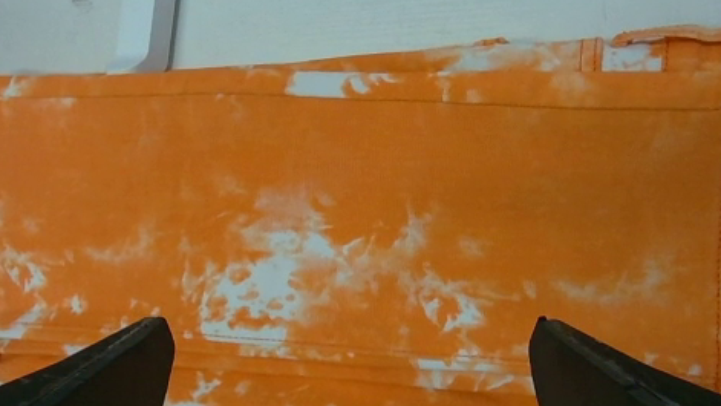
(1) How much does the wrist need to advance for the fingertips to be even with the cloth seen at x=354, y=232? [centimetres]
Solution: 14.2 cm ahead.
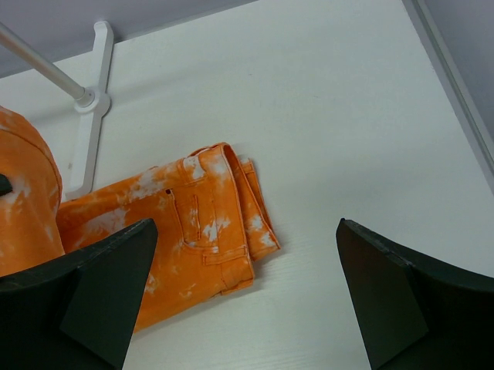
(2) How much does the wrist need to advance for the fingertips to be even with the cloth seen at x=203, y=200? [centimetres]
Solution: 17.8 cm ahead.
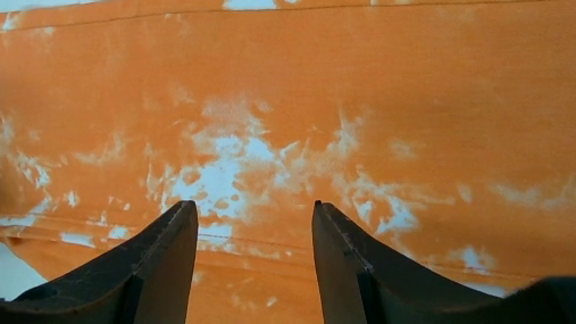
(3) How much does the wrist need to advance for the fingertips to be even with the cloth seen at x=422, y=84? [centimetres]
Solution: 9.3 cm ahead.
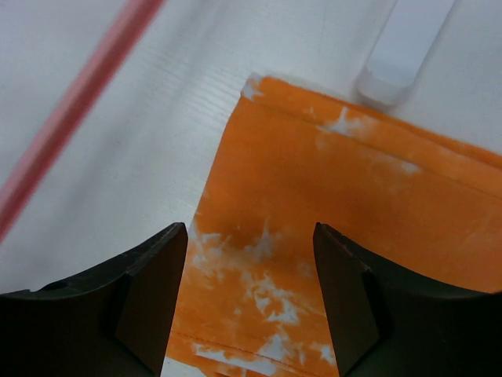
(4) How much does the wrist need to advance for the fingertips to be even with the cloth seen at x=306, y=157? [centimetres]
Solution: 5.5 cm ahead.
